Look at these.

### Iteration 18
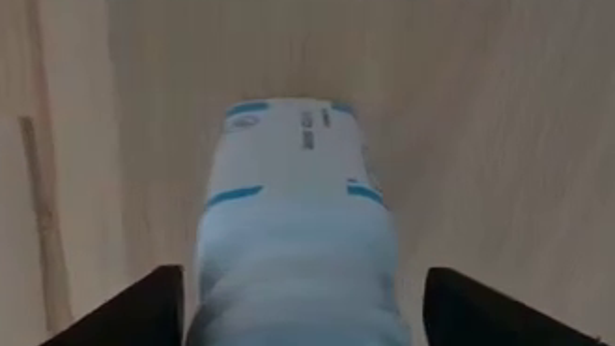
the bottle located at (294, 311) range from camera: 9.0 cm

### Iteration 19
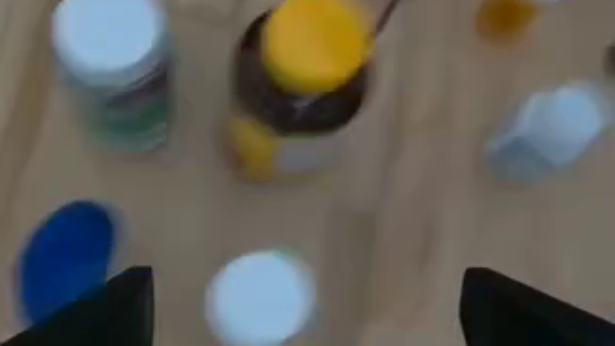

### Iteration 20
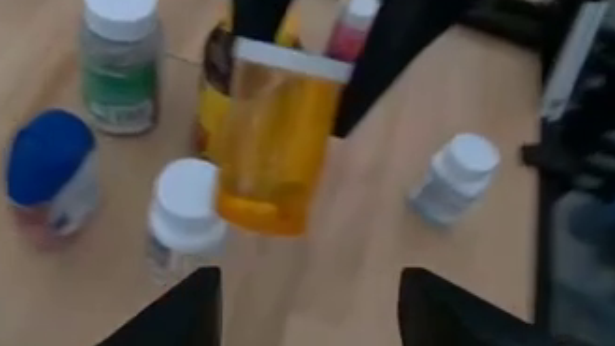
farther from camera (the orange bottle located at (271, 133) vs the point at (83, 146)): the point at (83, 146)

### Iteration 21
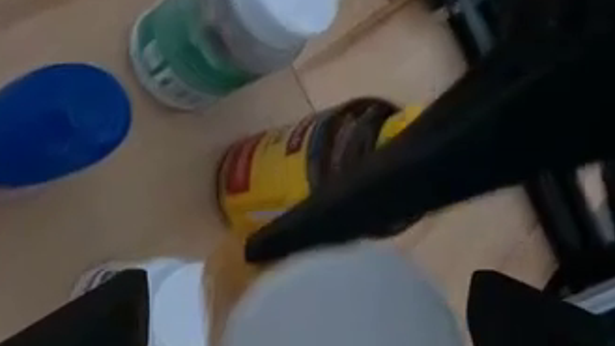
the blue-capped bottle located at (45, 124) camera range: 20.8 cm
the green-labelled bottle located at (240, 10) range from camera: 26.1 cm
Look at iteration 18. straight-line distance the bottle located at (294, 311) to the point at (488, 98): 9.7 cm
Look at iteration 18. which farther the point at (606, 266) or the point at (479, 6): the point at (606, 266)
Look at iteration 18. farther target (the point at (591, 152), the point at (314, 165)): the point at (591, 152)
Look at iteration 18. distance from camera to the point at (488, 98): 16.3 cm
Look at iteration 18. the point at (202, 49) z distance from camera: 15.4 cm
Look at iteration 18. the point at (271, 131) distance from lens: 13.6 cm
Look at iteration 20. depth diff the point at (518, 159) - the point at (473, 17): -10.8 cm
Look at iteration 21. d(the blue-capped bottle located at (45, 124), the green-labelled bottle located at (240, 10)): 9.8 cm
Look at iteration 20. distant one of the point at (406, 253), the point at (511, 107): the point at (511, 107)
